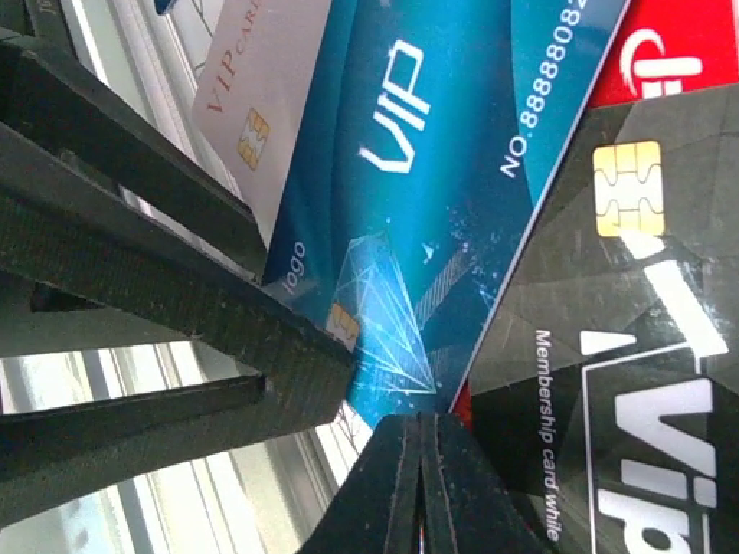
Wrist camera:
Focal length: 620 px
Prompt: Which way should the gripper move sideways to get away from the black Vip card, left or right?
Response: Left

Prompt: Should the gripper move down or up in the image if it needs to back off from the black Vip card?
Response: Down

